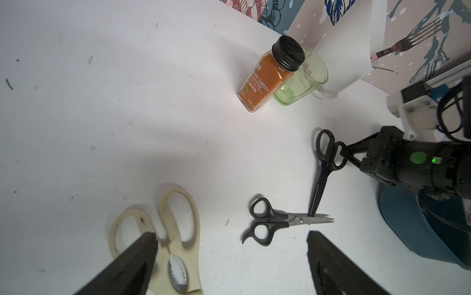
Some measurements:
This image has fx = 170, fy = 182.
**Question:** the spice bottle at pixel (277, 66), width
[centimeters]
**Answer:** 4.4 centimeters.

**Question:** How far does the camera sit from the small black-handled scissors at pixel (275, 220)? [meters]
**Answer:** 0.234 meters.

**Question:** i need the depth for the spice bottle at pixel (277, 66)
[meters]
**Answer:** 0.215 meters.

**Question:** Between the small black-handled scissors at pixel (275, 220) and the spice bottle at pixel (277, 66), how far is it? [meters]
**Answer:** 0.196 meters.

